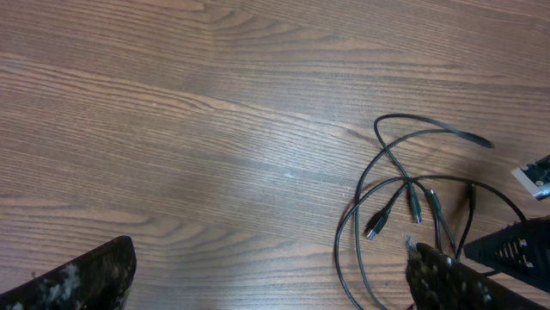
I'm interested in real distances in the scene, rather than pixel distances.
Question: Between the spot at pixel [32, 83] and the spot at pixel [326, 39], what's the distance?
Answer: Around 37.8 centimeters

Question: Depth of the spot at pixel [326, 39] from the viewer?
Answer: Around 38.3 centimeters

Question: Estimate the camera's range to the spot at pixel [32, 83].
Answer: Around 33.8 centimeters

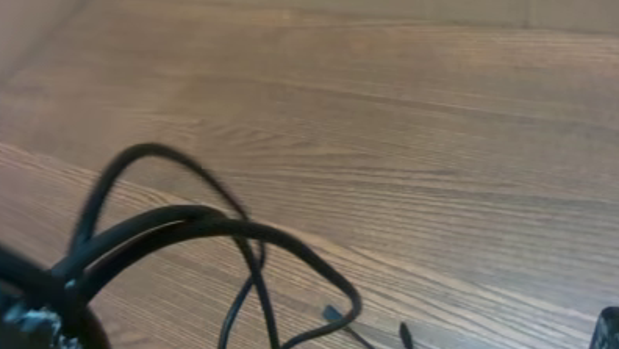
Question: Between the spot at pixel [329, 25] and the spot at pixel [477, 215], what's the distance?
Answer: Around 40.9 centimeters

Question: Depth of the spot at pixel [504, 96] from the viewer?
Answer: Around 60.3 centimeters

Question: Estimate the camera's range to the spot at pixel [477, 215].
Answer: Around 52.3 centimeters

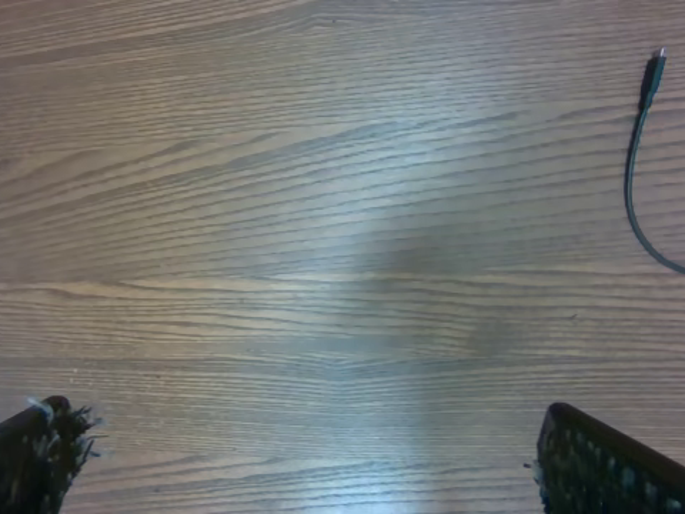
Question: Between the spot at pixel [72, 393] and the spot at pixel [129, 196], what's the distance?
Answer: Around 19.9 centimeters

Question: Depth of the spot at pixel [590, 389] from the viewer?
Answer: Around 37.2 centimeters

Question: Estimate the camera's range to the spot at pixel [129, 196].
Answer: Around 40.3 centimeters

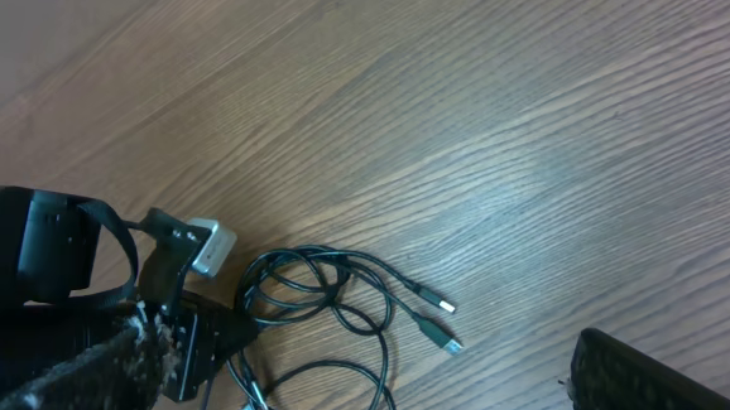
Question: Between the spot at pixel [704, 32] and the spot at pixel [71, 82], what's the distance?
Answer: Around 73.4 centimeters

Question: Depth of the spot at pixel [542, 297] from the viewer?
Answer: Around 33.2 centimeters

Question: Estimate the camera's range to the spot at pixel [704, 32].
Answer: Around 31.8 centimeters

